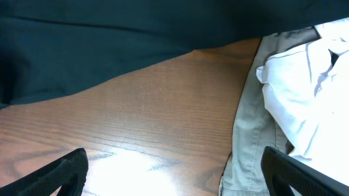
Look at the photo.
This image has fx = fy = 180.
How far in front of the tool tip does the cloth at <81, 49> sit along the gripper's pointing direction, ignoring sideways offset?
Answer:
25.6 centimeters
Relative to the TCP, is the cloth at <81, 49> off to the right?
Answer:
No
